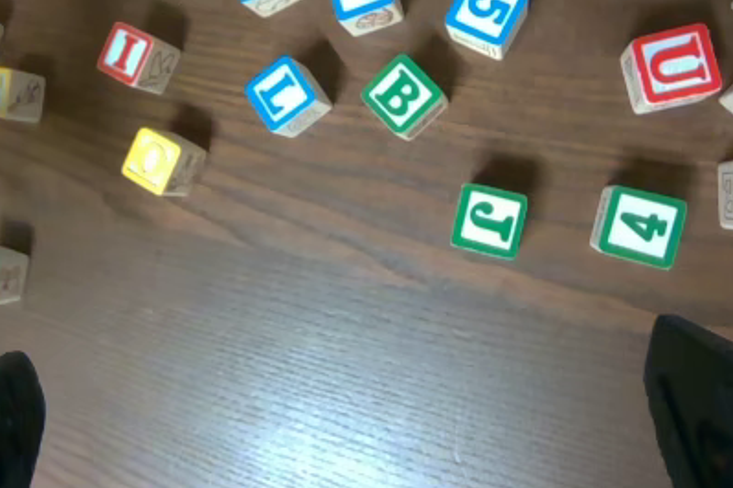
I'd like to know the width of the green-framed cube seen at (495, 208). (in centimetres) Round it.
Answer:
about 3 cm
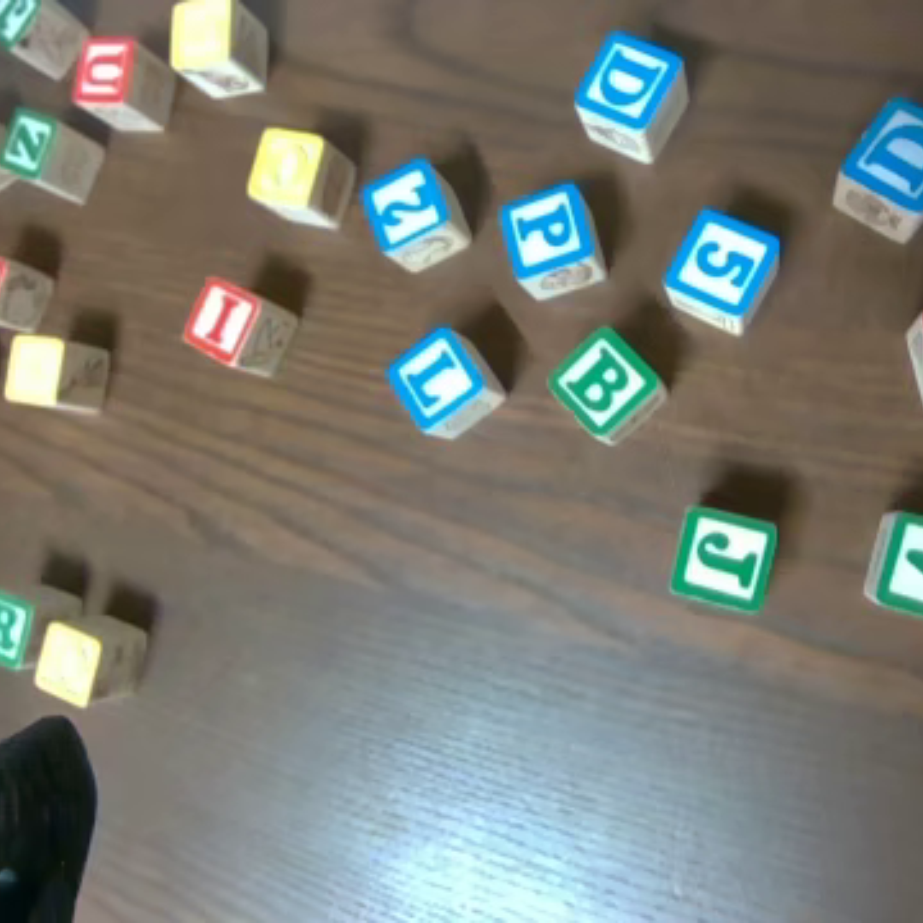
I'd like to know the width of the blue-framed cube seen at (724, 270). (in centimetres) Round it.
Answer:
about 3 cm
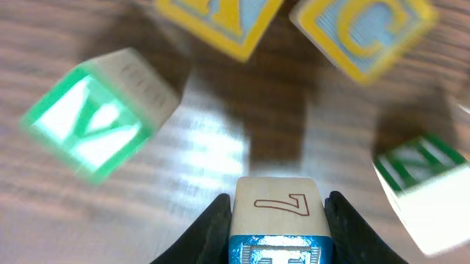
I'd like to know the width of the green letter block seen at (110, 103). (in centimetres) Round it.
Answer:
about 3 cm
